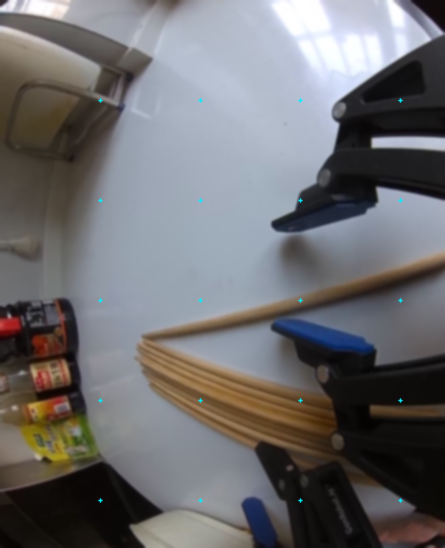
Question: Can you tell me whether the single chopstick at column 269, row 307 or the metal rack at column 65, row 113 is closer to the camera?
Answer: single chopstick

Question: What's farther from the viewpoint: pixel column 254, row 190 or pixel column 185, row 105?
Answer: pixel column 185, row 105

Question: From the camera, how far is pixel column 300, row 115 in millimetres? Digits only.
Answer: 121

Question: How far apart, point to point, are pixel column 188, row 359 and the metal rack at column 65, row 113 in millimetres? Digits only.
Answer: 388

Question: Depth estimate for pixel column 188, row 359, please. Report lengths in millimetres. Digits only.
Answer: 174

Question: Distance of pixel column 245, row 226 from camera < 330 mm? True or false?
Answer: true

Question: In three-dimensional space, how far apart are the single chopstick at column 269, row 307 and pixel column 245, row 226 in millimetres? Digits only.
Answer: 53

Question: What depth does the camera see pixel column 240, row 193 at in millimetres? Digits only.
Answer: 149

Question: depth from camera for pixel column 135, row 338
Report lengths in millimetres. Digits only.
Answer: 224

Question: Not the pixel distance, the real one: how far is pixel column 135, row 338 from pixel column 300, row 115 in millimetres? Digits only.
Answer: 243

